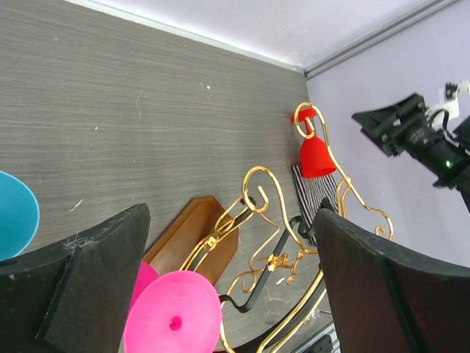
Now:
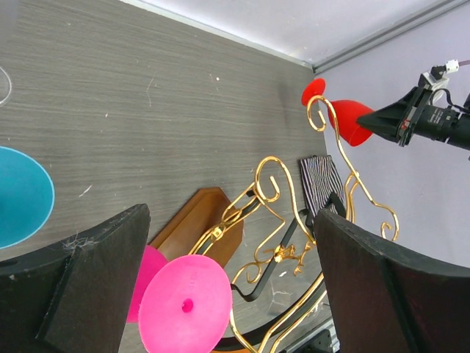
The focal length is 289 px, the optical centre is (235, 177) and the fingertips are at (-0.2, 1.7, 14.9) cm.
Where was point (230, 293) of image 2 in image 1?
[219, 307]
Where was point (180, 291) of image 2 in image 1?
[167, 309]
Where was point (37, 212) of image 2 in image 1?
[23, 231]
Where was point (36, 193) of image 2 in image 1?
[21, 212]
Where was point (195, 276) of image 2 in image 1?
[182, 293]
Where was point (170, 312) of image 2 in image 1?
[158, 330]
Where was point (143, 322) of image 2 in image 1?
[129, 343]
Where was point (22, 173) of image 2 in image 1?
[6, 193]
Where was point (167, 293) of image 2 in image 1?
[153, 311]
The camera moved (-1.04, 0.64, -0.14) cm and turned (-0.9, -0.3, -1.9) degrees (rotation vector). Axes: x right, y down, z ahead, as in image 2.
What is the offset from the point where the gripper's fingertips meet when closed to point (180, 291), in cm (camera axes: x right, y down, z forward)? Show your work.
Same point in image 1: (167, 309)
Lens distortion: small
Corrected for the turn = (167, 309) rotated by (0.9, 0.3, 1.9) degrees = (165, 301)
Parallax in x = 165 - 180 = -15 px
Pixels from centre = 165 - 235 = -70 px
Depth = (focal length × move right - pixels from centre × move ahead) / parallax = (289 × (-1.04) - (-70) × (-0.14)) / (-15) = (-300.56 - 9.8) / (-15) = -310.36 / (-15) = 20.7 cm
Right of the camera = (x - centre x) × depth / focal length = (180 - 235) × 20.7 / 289 = -3.9 cm
Down from the camera = (y - centre y) × depth / focal length = (291 - 177) × 20.7 / 289 = 8.2 cm
From the fingertips = (right, down, depth) - fingertips = (-3.9, 8.2, 20.7) - (-0.2, 1.7, 14.9) = (-3.7, 6.5, 5.8) cm
Is that point where the fingertips would close? no
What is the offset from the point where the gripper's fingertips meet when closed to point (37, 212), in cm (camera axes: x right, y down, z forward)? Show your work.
Same point in image 1: (23, 231)
Lens distortion: small
Corrected for the turn = (23, 231) rotated by (0.9, 0.3, 1.9) degrees = (24, 219)
Parallax in x = 24 - 37 = -13 px
Pixels from centre = 24 - 235 = -211 px
Depth = (focal length × move right - pixels from centre × move ahead) / parallax = (289 × (-1.04) - (-211) × (-0.14)) / (-13) = (-300.56 - 29.54) / (-13) = -330.1 / (-13) = 25.4 cm
Right of the camera ≈ -17.7 cm
Down from the camera ≈ 3.1 cm
From the fingertips = (right, down, depth) - fingertips = (-17.7, 3.1, 25.4) - (-0.2, 1.7, 14.9) = (-17.5, 1.4, 10.5) cm
Is that point where the fingertips would close? no
